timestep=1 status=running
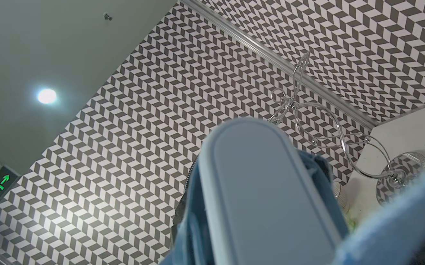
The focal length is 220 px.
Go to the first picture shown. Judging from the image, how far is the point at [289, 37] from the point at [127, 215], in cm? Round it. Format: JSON {"result_cm": 75}
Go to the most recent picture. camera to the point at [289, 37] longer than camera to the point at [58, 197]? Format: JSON {"result": false}
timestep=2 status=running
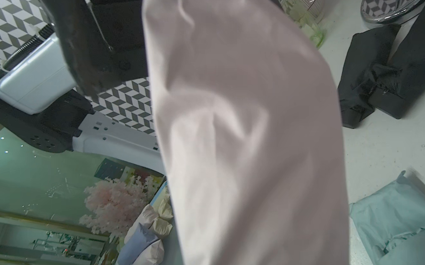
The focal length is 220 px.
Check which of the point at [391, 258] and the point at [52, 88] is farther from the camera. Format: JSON {"result": "point at [52, 88]"}
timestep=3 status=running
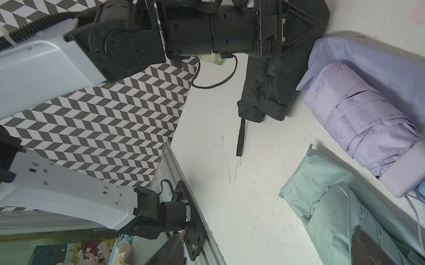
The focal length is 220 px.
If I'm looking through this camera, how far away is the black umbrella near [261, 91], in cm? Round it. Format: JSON {"result_cm": 36}
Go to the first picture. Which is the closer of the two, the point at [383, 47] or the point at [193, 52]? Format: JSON {"result": "point at [383, 47]"}
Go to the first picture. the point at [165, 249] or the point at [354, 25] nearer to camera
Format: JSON {"result": "point at [354, 25]"}
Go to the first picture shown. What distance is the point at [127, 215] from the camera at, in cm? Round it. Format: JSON {"result_cm": 76}
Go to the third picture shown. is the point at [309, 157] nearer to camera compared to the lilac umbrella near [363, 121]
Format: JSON {"result": false}
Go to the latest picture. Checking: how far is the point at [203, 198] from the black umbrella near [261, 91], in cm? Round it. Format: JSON {"result_cm": 27}
